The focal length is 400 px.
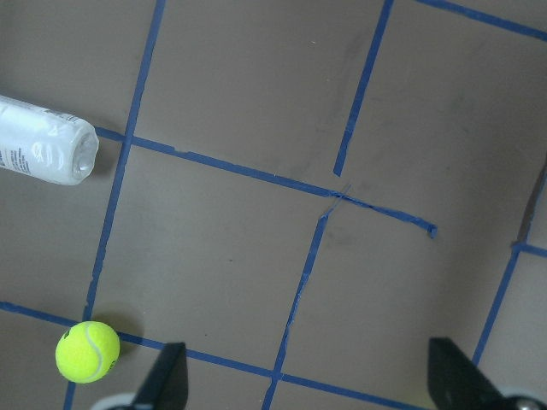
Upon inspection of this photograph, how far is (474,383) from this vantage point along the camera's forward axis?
0.11 metres

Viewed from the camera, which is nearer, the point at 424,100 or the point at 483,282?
the point at 424,100

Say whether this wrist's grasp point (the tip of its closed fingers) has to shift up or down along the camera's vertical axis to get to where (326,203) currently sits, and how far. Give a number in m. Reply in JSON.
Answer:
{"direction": "up", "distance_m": 0.061}

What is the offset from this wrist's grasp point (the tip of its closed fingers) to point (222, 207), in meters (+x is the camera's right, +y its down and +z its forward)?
(-0.074, -0.056, 0.310)

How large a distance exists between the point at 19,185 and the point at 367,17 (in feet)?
1.46

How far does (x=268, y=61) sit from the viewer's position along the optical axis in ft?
1.47

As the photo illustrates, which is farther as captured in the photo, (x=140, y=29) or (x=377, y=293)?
(x=377, y=293)

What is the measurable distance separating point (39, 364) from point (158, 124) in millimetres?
338

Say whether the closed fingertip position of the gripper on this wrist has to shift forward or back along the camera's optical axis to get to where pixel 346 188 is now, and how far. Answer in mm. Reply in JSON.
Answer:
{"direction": "forward", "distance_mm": 308}

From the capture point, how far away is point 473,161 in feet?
1.52

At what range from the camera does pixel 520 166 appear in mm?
465

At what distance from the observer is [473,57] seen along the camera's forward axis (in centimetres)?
44.7

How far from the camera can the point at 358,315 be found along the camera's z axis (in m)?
0.49

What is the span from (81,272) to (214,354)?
0.19 metres

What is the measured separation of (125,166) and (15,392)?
327 millimetres

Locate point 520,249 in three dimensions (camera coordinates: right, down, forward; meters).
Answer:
(0.298, 0.053, 0.480)

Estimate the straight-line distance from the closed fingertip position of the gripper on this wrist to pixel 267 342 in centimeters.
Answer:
35.4

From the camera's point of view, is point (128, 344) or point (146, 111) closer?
point (146, 111)

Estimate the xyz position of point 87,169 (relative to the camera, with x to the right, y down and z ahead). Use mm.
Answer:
(-204, -40, 433)

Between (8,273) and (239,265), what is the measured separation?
281 mm

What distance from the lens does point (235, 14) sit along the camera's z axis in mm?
439

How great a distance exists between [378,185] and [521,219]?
0.18 m

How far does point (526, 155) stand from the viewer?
464 millimetres

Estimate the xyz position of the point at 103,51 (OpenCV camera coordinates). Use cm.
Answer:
(-19.2, -17.4, 44.5)

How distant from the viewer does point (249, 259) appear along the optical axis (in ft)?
1.57
